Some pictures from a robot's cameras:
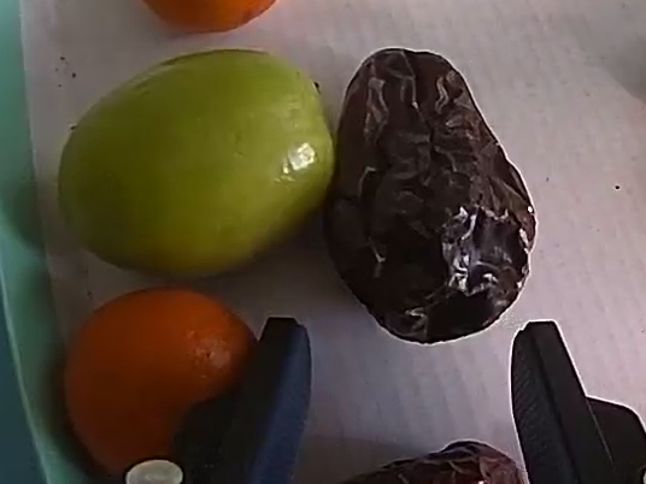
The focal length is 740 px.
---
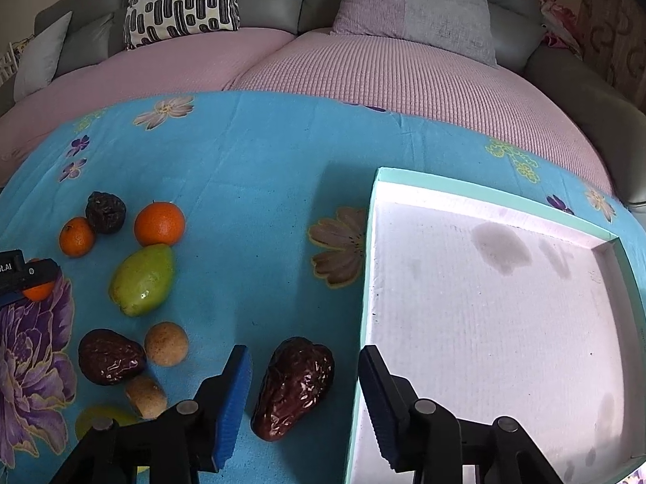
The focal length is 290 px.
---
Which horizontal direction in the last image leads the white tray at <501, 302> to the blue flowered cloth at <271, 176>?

left

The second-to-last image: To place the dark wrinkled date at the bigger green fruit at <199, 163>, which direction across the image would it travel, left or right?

left

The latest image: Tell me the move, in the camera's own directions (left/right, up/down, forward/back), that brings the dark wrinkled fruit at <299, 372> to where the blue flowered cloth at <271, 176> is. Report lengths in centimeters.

left 2.5cm, up 12.9cm, forward 10.3cm

